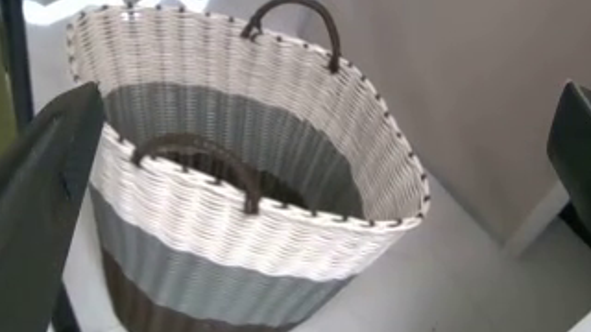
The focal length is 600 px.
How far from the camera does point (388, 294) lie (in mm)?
1199

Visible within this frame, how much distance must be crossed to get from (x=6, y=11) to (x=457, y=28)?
3.173ft

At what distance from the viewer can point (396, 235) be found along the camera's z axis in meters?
0.720

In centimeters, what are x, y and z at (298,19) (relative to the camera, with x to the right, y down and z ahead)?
(0.7, -43.6, 173.3)

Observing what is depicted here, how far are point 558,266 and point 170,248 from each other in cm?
96.2

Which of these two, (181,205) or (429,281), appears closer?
(181,205)

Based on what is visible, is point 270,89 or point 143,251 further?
point 270,89

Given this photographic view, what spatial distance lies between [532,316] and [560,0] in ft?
2.104

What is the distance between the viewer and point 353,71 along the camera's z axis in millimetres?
870

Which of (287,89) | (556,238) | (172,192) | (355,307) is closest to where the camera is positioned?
(172,192)

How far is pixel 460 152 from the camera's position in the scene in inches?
53.93

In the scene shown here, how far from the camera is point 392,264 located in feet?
4.093

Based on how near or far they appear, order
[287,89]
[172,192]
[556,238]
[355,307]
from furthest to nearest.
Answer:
[556,238], [355,307], [287,89], [172,192]

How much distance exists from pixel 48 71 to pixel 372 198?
88.5cm

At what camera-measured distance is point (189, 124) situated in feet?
3.398

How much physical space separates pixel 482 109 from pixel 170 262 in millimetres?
812

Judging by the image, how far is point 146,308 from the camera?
2.959 feet

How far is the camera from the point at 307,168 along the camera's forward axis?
1.036 metres

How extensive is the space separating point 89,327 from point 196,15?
1.763 feet

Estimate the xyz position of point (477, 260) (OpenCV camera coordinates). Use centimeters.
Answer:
(39.2, 20.3, 130.7)

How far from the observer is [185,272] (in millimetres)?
797

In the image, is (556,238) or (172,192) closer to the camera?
(172,192)

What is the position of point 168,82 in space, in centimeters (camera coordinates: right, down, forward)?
(-21.0, -14.0, 97.2)
